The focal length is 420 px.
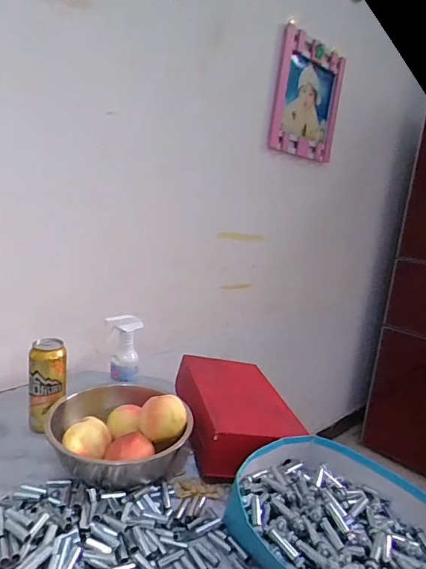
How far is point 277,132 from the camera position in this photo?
134.9 cm

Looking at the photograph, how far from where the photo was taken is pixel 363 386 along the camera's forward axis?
2.171 m

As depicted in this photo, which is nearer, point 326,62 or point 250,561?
point 250,561

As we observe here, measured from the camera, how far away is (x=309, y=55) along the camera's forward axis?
133.9cm

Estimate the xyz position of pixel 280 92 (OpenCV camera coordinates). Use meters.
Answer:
(0.205, -0.584, 1.289)

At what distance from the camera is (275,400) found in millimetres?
834

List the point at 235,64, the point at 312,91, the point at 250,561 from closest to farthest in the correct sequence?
the point at 250,561 → the point at 235,64 → the point at 312,91

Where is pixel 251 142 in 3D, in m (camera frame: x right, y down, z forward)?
(0.124, -0.460, 1.375)

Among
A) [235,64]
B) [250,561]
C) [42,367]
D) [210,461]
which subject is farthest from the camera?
[235,64]

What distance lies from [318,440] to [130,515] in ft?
1.035

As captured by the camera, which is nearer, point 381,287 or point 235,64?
point 235,64

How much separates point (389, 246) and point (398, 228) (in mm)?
102

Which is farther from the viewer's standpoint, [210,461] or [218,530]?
[210,461]

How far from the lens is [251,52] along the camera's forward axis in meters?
1.234

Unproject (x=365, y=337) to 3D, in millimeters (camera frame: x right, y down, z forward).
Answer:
(743, 257, 2065)

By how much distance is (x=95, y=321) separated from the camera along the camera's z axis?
44.12 inches

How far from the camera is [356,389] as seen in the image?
218.1cm

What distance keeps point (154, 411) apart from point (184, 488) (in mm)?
129

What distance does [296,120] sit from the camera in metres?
1.398

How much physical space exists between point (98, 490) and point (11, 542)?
133 millimetres

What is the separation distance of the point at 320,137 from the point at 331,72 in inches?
8.16

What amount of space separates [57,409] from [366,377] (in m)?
1.792

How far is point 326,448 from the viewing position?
0.695m
